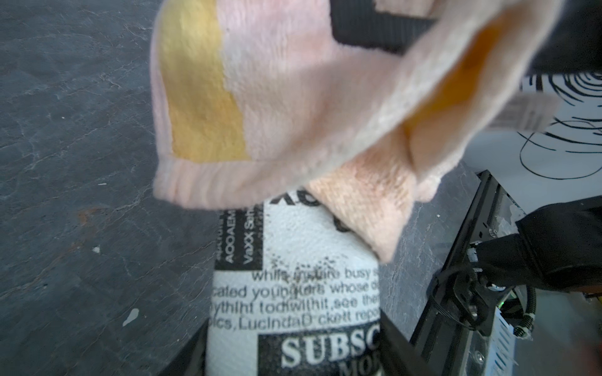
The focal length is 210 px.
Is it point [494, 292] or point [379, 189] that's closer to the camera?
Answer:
Point [379, 189].
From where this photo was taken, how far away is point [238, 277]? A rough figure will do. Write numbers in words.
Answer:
Sixty-seven millimetres.
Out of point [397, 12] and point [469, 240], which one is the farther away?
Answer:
Point [469, 240].
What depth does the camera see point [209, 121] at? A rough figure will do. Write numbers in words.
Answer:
Seventy-four millimetres.
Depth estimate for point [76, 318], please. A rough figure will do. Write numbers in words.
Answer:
One hundred thirty-nine millimetres.
